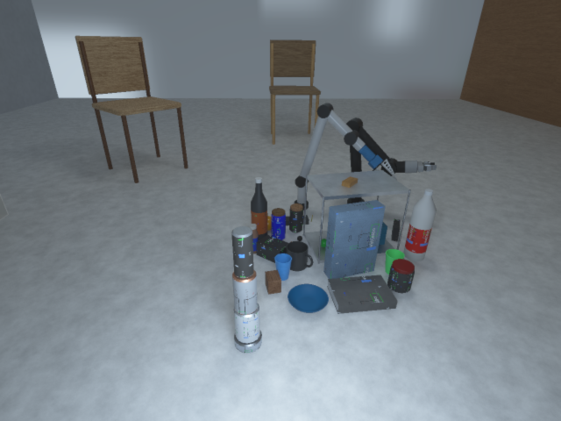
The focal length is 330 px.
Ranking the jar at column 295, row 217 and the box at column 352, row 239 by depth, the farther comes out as the jar.
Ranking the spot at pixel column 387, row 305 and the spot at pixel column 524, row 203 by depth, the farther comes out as the spot at pixel column 524, row 203.
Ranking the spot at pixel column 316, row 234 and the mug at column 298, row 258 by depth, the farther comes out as the spot at pixel column 316, row 234.
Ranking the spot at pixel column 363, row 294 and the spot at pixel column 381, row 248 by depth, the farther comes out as the spot at pixel column 381, row 248.
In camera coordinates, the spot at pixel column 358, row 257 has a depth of 4.2ft.
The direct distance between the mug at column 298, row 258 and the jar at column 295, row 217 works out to 1.0ft.
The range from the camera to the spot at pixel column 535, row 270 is 4.5ft.
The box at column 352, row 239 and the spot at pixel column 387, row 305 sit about 0.9ft from each other.
